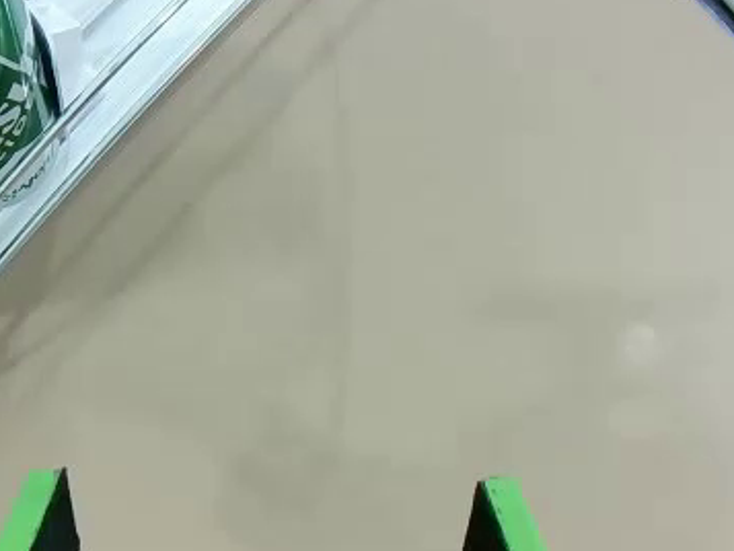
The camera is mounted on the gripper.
The distance between the lens and point 184,301 is 261 millimeters.
From the viewpoint of this photo, point 484,202 is 303 millimeters away.
Taking depth into account, point 436,352 and point 132,311 are 117 millimeters apart.
The estimated depth of point 75,488 from the camera is 239 millimeters.
The estimated distance from point 184,301 to point 75,488 is 79 millimeters.
The direct distance between point 329,416 and point 484,202 works out to 108 millimeters.
Between point 329,416 and point 722,531, the object deeper in the scene is point 722,531.
From where the picture was taken, point 436,352 is about 286 millimeters away.
